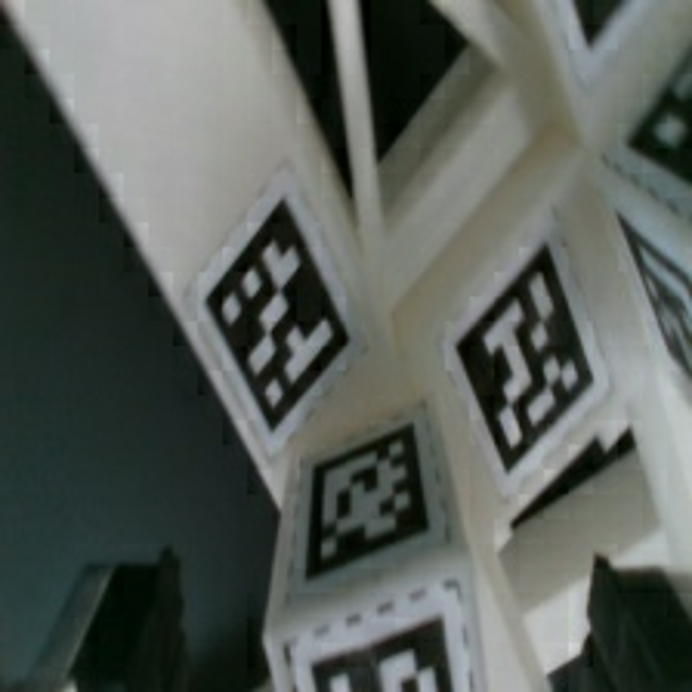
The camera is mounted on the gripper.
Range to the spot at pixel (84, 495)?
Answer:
22.5 cm
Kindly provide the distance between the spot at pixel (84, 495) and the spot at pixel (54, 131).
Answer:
9.4 cm
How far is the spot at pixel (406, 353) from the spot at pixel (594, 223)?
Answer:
3.5 cm
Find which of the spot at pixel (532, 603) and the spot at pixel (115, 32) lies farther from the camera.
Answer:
the spot at pixel (532, 603)
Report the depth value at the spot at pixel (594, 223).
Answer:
8.6 cm
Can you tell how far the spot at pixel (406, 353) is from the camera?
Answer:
9.1 cm
